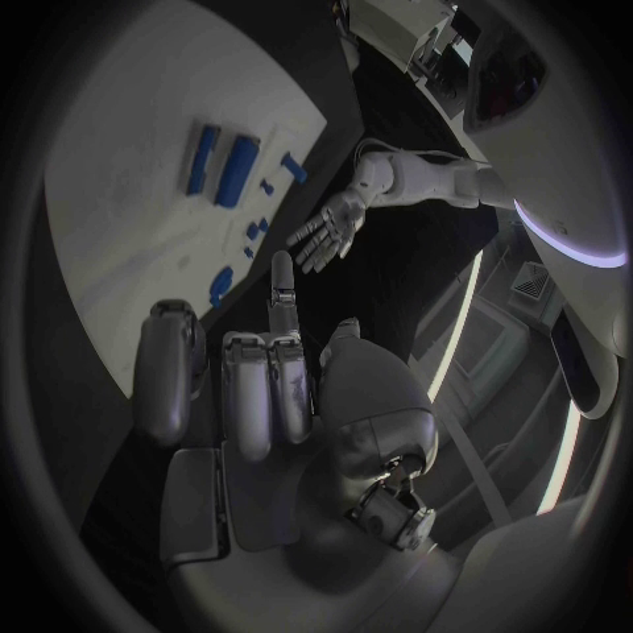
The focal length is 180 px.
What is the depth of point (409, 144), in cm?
88.9
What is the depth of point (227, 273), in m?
0.34
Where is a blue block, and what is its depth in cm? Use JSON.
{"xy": [244, 150], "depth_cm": 14.0}
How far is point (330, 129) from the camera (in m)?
0.32
